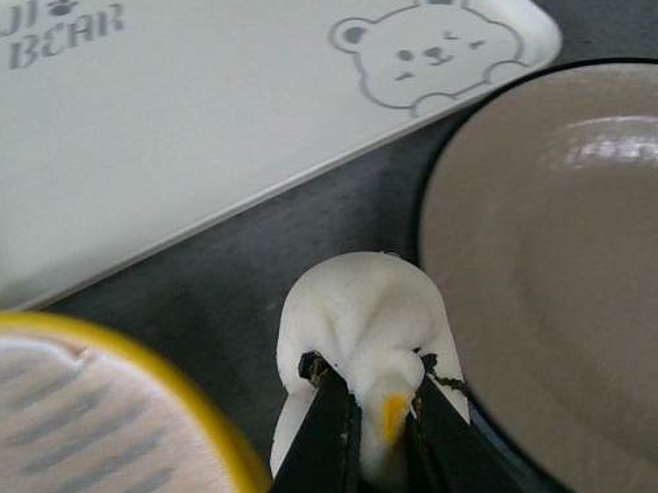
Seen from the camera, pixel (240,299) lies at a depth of 10 inches.
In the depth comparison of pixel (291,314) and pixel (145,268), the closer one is pixel (291,314).
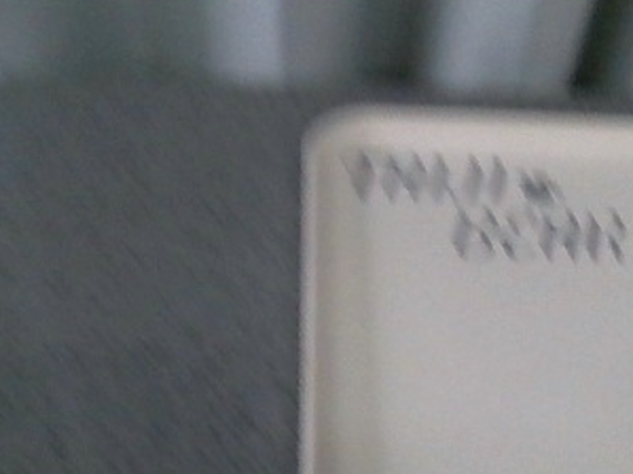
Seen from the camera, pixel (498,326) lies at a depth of 14 inches.
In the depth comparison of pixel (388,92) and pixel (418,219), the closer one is pixel (418,219).
